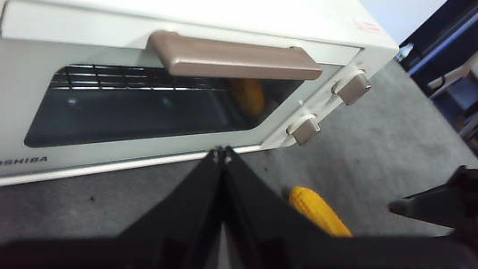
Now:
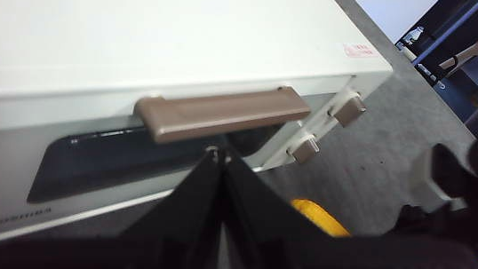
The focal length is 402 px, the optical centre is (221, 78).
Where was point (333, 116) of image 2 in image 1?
[337, 94]
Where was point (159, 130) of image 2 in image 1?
[174, 60]
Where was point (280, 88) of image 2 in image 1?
[292, 47]
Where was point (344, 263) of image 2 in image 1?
on the gripper
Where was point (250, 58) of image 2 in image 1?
[265, 10]
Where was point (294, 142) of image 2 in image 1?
[294, 121]
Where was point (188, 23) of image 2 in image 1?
out of view
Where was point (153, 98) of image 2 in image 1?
[168, 32]
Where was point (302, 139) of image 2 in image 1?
[303, 118]
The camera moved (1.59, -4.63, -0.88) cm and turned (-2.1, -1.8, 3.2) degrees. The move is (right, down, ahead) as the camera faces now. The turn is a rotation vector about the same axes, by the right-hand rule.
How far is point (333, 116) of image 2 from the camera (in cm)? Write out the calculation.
In image 1: (337, 94)
Lens distortion: small
With the camera's turn undone = (337, 94) rotated by (2.1, 1.8, -3.2) degrees = (351, 72)
Disparity in y = 72 - 116 = -44 px
Pixels from centre = 72 - 78 = -6 px
Depth = (focal length * move down - pixels from centre * move ahead) / disparity = (402 * (-4.63) - (-6) * (-0.88)) / (-44) = (-1861.26 - 5.28) / (-44) = -1866.54 / (-44) = 42.4 cm
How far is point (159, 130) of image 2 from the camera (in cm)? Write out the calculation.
In image 1: (174, 60)
Lens distortion: small
With the camera's turn undone = (174, 60) rotated by (2.1, 1.8, -3.2) degrees = (185, 48)
Disparity in y = 48 - 130 = -82 px
Pixels from centre = 48 - 78 = -30 px
Depth = (focal length * move down - pixels from centre * move ahead) / disparity = (402 * (-4.63) - (-30) * (-0.88)) / (-82) = (-1861.26 - 26.4) / (-82) = -1887.66 / (-82) = 23.0 cm
